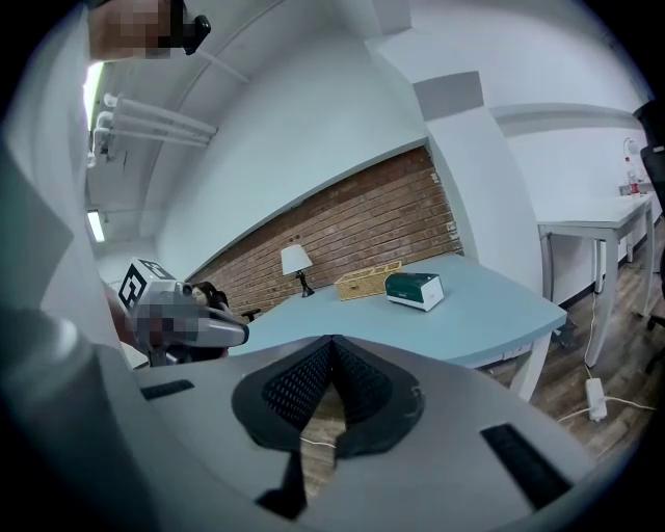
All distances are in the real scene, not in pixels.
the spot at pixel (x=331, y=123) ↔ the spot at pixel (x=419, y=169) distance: 0.637 m
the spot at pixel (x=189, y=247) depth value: 1.835 m
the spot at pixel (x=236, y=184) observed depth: 1.233 m
